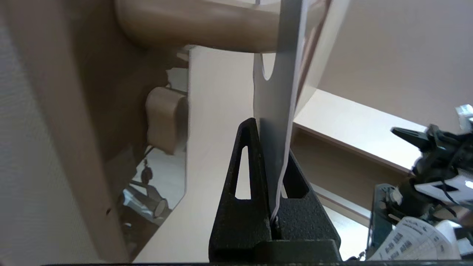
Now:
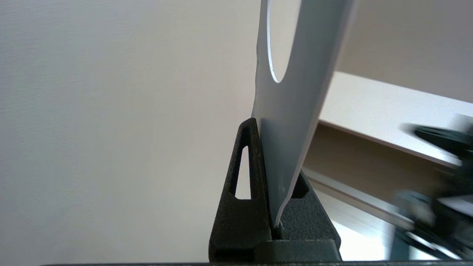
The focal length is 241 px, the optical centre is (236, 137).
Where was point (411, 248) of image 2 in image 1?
[390, 225]
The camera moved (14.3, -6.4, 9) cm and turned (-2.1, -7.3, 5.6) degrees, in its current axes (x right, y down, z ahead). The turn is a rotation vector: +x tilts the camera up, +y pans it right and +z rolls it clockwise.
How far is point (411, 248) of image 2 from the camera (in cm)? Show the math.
Match in image 1: (390, 225)
Lens distortion: small
Corrected for the turn = (390, 225) rotated by (2.1, 7.3, -5.6) degrees = (444, 205)
Disparity in y = 205 - 248 = -43 px
Pixels from centre = 205 - 137 = 68 px
Depth = (focal length * move down - pixels from centre * move ahead) / disparity = (241 * (-6.4) - 68 * 9) / (-43) = (-1542.4 - 612) / (-43) = -2154.4 / (-43) = 50.1 cm
